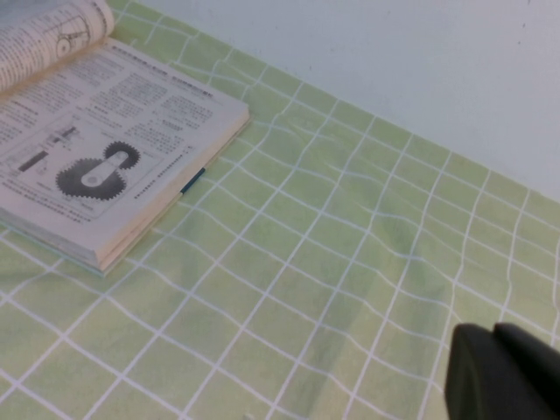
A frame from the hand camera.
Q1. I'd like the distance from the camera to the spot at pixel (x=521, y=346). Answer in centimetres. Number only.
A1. 10.1

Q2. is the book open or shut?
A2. it's open

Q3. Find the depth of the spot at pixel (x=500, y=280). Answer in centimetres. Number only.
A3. 50.2

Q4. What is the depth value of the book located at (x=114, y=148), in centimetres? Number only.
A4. 47.3

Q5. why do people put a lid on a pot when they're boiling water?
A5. the lid keeps the heat in, so the water boils faster.

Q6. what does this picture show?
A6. it shows a thick book with black and white diagrams resting on a green and white checked cloth.

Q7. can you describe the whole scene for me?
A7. a thick book with printed text and diagrams lies open at the upper left, on a pale green cloth with a grid of white lines. most of the cloth is bare and a bit wrinkled, with a plain pale surface beyond its edge. something dark pokes into the bottom right corner, probably part of the gripper.

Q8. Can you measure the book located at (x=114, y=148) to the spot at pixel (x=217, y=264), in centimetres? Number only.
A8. 14.6

